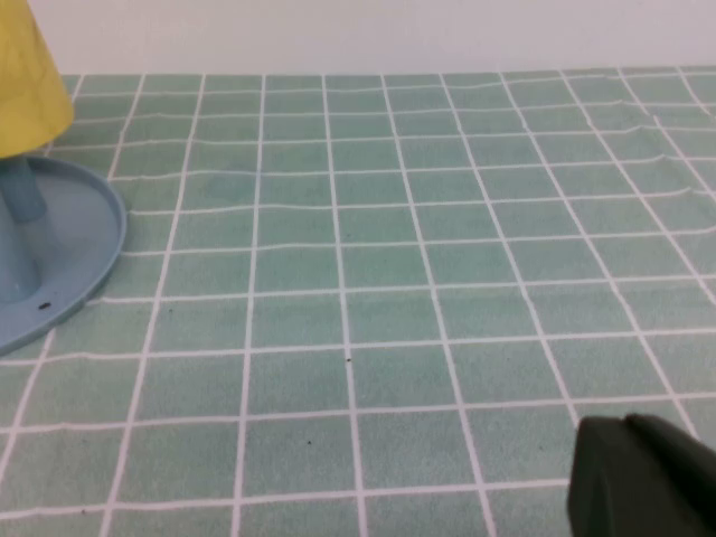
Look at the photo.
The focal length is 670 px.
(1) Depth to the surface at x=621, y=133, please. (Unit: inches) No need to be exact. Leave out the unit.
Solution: 18
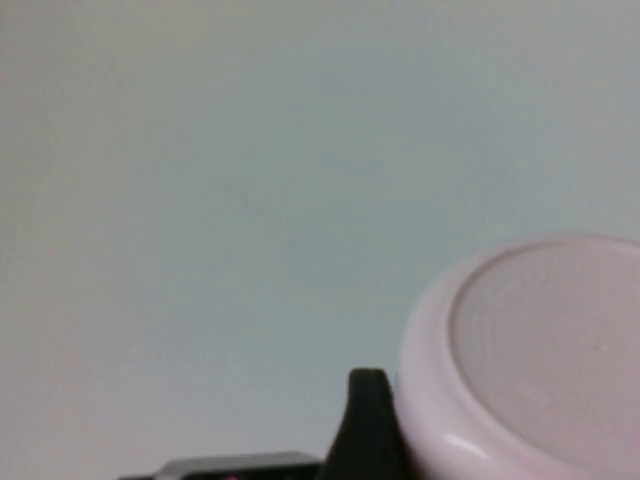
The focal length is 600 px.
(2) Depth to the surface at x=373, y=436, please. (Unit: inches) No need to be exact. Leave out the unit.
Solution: 4
